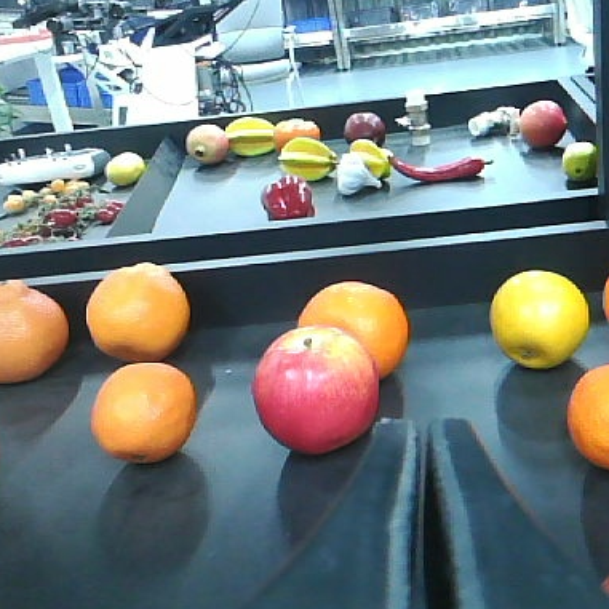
Q: Compare the depth of the yellow fruit and the black tray. Which is farther?
A: the yellow fruit
Q: Width of the yellow fruit please. [cm] Roughly is fine. Don't use digits.
A: nine centimetres
Q: How much distance separates the camera from the red apple? [cm] Roughly is fine. Don't use digits.
A: fifty-eight centimetres
